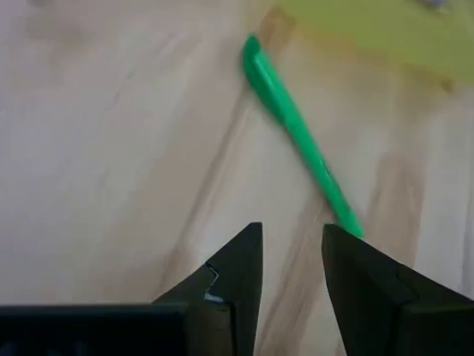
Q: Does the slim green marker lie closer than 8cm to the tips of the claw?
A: nope
